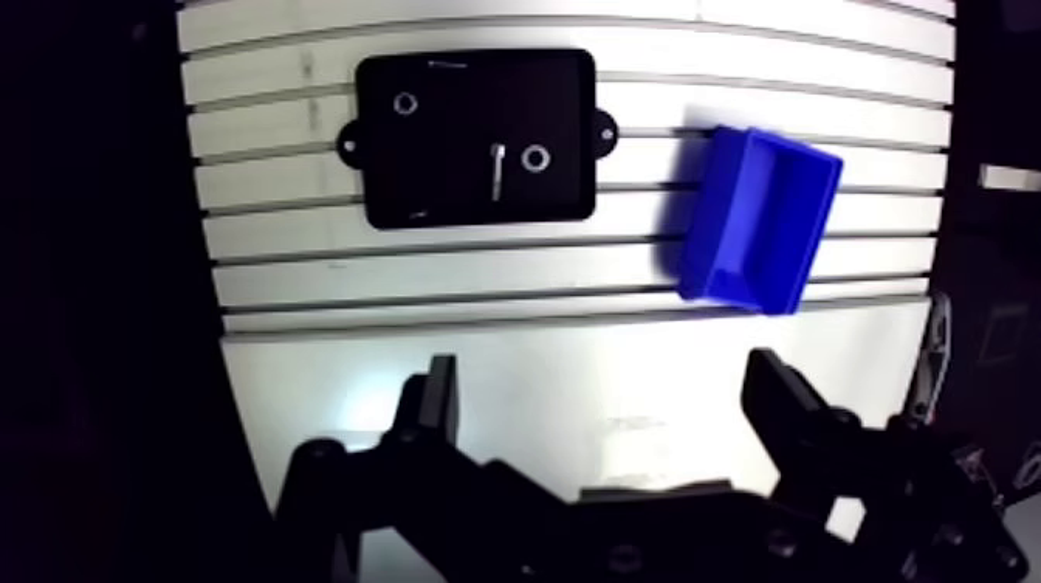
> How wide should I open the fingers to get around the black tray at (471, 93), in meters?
Around 0.152 m across.
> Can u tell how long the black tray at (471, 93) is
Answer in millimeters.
Around 240 mm long.
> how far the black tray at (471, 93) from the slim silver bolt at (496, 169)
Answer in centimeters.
Roughly 6.9 cm in a straight line.
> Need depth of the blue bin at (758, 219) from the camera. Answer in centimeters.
I'd estimate 53.9 cm.
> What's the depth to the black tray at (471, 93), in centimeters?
It's 48.1 cm away.
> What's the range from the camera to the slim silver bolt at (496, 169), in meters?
Roughly 0.501 m from the viewpoint.
